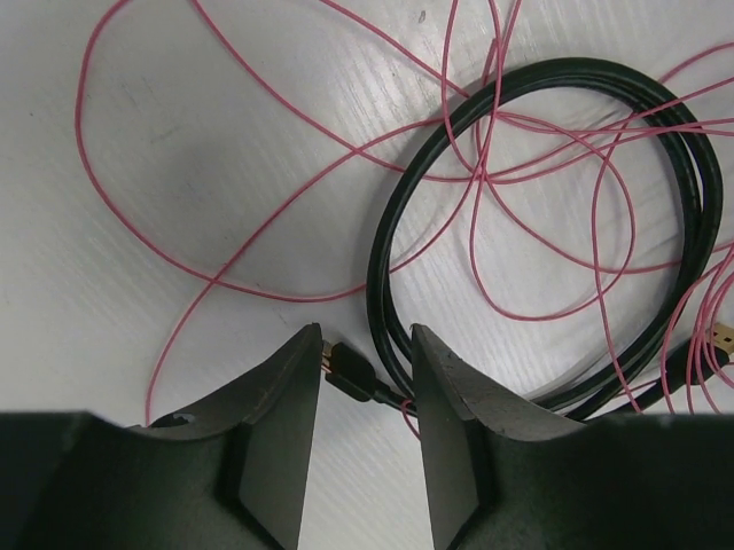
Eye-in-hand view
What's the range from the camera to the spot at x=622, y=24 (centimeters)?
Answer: Approx. 14.2 cm
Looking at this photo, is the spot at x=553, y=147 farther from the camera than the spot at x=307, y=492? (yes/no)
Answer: No
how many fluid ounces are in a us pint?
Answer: There are 16 US fluid ounces in a US pint.
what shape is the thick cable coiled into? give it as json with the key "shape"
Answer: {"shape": "circle"}
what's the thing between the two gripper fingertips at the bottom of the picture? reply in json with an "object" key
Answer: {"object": "cable connector"}
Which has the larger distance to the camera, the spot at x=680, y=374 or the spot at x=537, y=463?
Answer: The spot at x=680, y=374
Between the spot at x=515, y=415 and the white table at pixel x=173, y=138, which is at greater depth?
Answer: The white table at pixel x=173, y=138
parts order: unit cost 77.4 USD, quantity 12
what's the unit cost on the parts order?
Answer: The unit cost is 77.4 USD.
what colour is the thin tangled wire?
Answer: pinkish red
